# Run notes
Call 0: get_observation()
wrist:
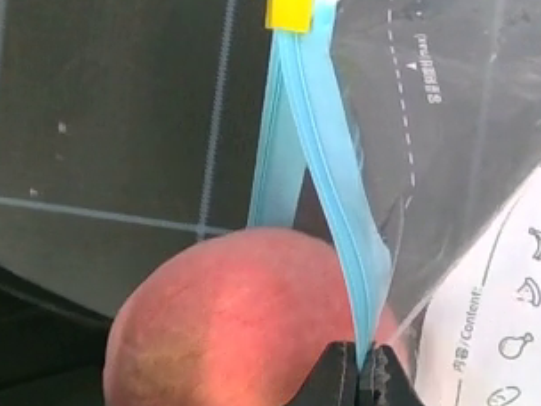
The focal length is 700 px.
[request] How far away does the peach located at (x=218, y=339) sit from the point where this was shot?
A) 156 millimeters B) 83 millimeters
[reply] A
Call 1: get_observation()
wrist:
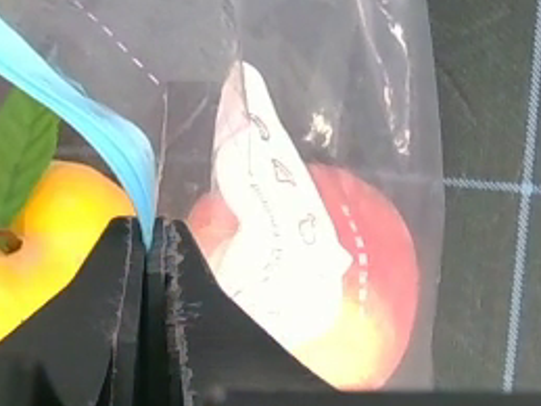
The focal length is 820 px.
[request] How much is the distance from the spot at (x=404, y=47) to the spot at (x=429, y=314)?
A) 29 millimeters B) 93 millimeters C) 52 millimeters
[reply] B
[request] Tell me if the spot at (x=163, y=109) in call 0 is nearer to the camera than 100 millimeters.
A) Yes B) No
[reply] B
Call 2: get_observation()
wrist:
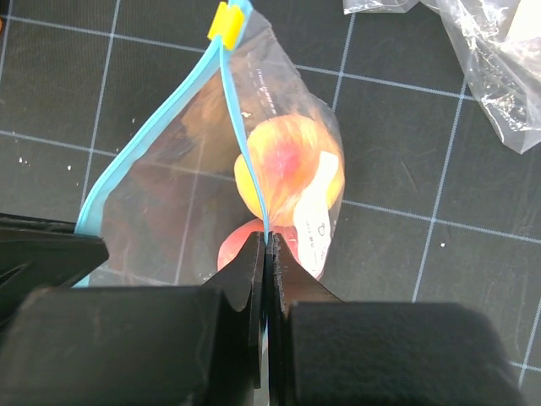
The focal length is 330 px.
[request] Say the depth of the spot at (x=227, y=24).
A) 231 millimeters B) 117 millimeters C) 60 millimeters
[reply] B
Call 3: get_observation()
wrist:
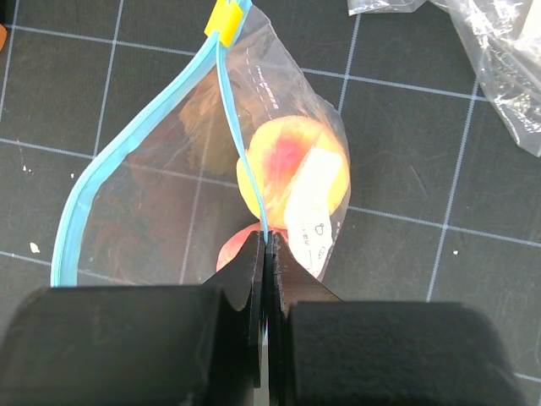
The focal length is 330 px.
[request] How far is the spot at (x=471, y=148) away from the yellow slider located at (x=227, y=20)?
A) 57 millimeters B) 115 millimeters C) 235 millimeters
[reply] C
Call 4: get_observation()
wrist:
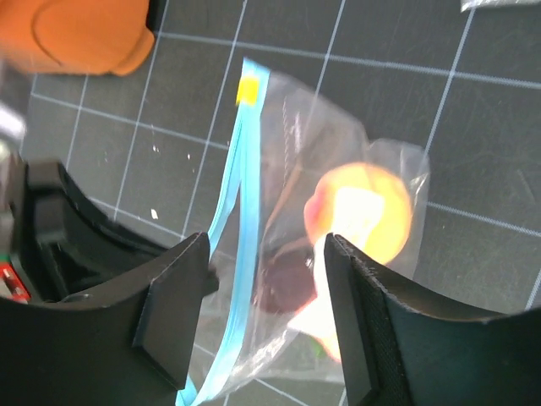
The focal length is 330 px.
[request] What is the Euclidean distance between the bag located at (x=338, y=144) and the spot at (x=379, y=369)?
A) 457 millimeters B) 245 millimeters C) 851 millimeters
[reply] B
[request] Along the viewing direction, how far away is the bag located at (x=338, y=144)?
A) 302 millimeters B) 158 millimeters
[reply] A
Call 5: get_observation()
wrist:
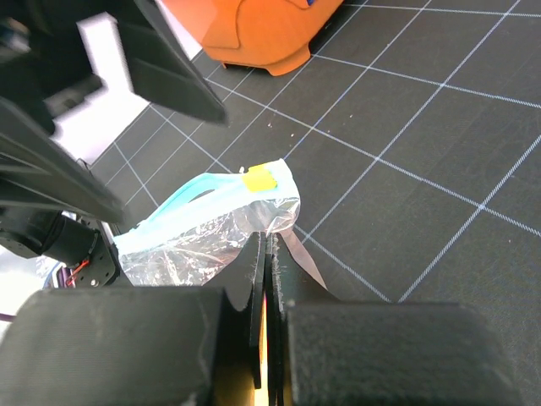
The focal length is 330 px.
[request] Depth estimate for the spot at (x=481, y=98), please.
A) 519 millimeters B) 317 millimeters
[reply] B
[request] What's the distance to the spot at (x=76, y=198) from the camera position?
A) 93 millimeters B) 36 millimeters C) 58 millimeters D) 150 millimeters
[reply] D
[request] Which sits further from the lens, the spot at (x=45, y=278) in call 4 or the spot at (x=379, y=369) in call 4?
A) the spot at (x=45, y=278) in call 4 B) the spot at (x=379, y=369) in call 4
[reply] A
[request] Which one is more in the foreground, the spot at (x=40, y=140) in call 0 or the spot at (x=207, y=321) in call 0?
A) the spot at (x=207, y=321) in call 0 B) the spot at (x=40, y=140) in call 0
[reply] A
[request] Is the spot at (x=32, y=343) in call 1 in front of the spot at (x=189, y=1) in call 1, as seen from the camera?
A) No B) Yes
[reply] B
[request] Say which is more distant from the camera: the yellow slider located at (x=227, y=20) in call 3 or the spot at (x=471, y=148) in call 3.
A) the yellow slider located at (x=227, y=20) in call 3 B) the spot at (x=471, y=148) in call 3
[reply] B
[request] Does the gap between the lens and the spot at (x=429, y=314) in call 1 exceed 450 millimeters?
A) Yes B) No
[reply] B
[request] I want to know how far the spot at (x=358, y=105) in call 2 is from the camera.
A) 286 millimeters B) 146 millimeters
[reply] A
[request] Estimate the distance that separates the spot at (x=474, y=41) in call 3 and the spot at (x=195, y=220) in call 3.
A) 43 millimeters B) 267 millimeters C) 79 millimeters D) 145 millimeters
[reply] B
